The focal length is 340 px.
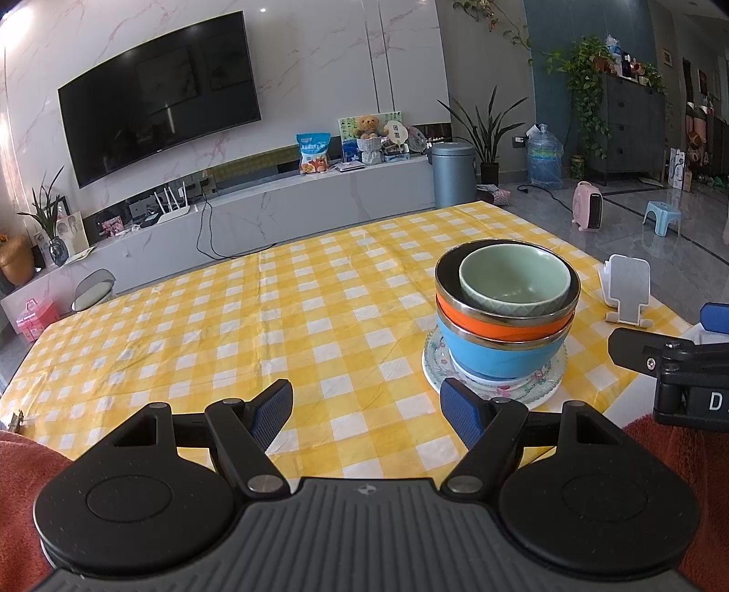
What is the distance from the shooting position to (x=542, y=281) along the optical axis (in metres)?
0.268

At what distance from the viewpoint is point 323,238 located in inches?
26.26

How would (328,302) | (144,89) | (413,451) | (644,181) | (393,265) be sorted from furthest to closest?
(644,181) → (144,89) → (393,265) → (328,302) → (413,451)

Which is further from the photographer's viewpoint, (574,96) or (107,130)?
(574,96)

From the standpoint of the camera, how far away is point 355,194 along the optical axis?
1753mm

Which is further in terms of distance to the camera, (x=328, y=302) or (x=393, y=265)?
(x=393, y=265)

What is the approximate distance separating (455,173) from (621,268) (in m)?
1.425

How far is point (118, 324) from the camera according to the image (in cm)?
50.8

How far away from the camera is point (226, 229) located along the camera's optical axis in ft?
5.413

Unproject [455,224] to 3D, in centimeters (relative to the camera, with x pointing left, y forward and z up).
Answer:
(-17.8, 63.8, 15.6)

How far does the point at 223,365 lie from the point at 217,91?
170.1 cm

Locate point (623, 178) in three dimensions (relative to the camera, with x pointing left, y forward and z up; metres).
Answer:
(-2.213, 2.124, 1.077)

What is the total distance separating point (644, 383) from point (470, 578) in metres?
0.214

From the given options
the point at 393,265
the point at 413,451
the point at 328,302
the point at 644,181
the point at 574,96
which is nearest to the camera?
the point at 413,451

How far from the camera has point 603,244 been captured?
1294 millimetres

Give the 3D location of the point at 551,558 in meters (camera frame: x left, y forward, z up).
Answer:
(-0.029, 0.036, -0.040)

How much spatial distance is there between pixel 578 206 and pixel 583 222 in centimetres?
9.2

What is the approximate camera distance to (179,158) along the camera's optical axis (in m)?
1.596

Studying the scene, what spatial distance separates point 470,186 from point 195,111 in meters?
1.540

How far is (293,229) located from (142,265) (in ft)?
2.922

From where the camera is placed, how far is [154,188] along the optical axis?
1.632 m

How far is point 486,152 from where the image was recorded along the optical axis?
1.881 metres

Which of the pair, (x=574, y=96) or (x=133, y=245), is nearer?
(x=133, y=245)
